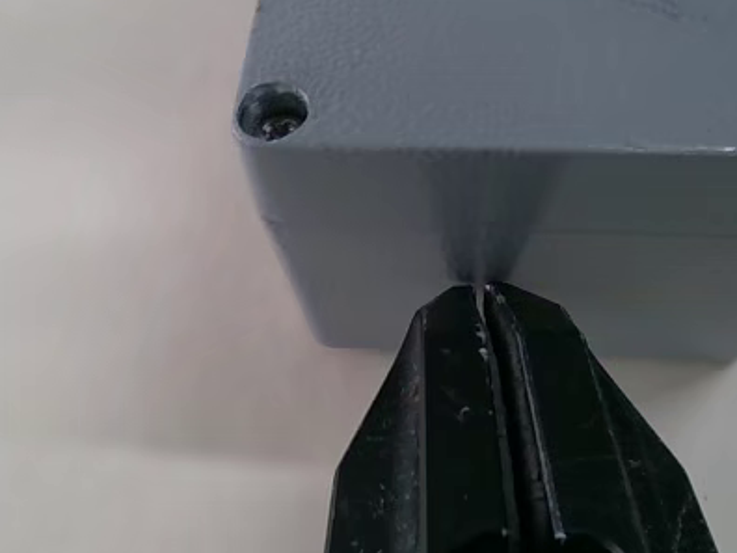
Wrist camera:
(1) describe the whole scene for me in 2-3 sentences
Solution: A grey box with a textured top and a recessed screw in one corner sits on a pale, plain surface. The black gripper fingers come in from the bottom of the view, closed together with their tips right at the side of the box. Nothing else is in view.
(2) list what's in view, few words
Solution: grey box with corner screw, black gripper fingers, pale surface
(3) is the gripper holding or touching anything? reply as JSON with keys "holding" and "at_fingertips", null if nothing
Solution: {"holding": null, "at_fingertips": "grey box"}
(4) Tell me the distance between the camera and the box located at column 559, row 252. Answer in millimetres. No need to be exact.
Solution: 87
